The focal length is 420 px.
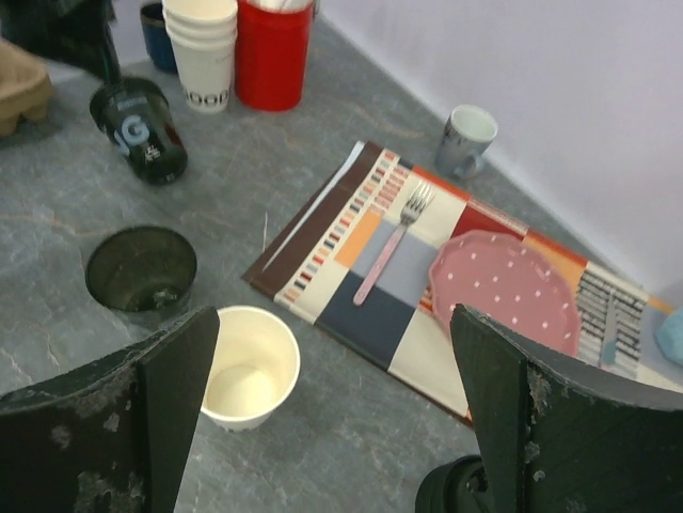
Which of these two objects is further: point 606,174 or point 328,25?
point 328,25

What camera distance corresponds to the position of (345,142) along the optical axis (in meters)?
0.632

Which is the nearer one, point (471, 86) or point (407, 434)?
point (407, 434)

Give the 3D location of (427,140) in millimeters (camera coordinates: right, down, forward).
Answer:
(142, -189, 674)

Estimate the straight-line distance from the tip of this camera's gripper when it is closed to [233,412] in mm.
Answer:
283

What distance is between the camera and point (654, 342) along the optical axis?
1.762 ft

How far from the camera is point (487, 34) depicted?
62.1 cm

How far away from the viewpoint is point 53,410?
0.065 meters

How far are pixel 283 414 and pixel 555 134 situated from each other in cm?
54.3

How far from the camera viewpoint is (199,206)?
51.4 cm

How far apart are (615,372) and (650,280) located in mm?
189

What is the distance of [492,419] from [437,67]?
0.714 meters

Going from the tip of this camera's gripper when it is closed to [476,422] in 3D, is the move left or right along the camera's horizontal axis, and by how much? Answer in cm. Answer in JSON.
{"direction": "right", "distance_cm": 4.3}

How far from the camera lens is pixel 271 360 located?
381 millimetres

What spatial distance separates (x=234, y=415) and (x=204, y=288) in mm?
143

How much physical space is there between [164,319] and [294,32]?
1.320 feet

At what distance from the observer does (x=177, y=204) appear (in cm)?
50.9

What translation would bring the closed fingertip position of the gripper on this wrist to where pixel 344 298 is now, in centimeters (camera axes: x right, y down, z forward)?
(0.7, 2.7, 33.3)

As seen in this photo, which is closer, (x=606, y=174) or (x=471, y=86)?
(x=606, y=174)

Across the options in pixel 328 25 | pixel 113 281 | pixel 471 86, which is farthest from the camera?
pixel 328 25

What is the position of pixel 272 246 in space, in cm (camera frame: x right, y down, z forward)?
(-8.1, -1.3, 50.3)

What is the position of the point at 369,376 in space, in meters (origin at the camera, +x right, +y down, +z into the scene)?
(0.032, 0.126, 0.440)

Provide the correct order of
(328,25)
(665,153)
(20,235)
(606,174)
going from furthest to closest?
(328,25), (606,174), (665,153), (20,235)

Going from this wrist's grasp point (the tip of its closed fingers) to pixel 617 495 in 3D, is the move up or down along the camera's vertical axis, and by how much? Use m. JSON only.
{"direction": "down", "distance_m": 0.017}

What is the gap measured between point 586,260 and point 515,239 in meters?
0.120

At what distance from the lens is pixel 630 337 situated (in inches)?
21.01

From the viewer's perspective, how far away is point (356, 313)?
0.474 metres
